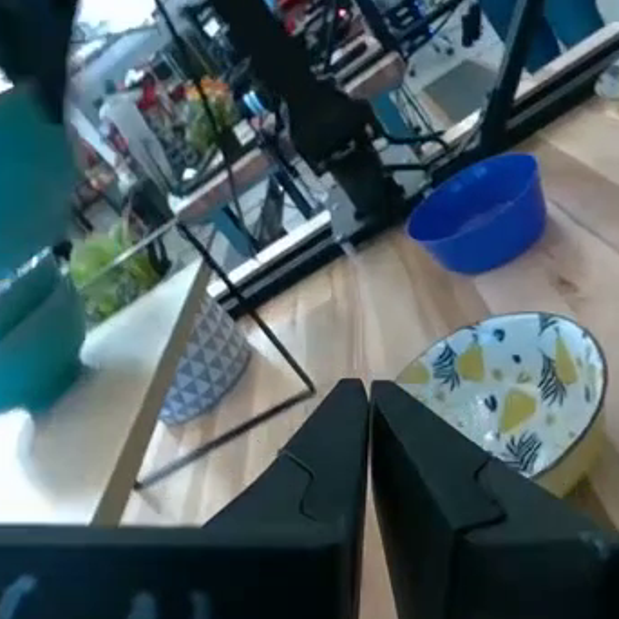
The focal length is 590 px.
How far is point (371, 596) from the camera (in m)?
0.300
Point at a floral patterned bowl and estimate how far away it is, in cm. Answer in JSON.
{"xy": [507, 377], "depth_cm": 32.7}
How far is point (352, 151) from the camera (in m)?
0.640
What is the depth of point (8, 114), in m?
0.251
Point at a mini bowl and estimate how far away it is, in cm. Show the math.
Pixel: (504, 214)
Edge pixels: (429, 251), (539, 182)
Apparent size = sqrt((539 - 429)^2 + (251 - 182)^2) = 130 px
True size ≈ 9.7 cm
Distance = focal length * true size / apparent size = 590 * 9.7 / 130 = 44.0 cm
